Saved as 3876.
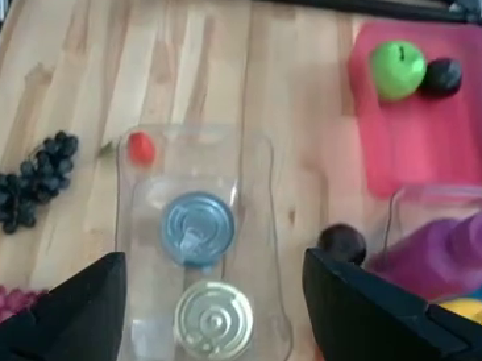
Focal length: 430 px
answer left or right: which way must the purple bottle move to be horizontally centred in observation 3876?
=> left
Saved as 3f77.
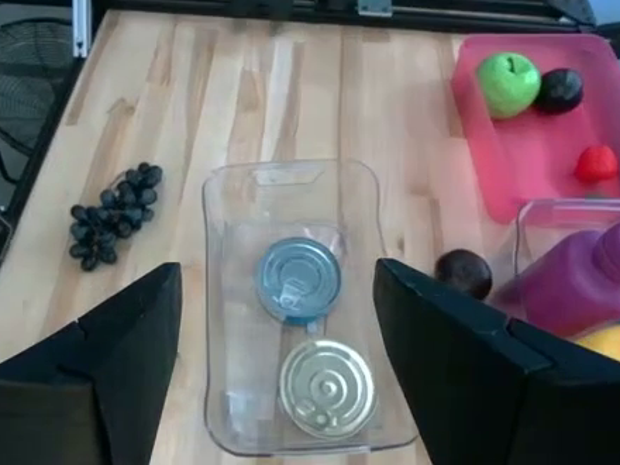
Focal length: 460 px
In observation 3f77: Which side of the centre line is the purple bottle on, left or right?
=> right
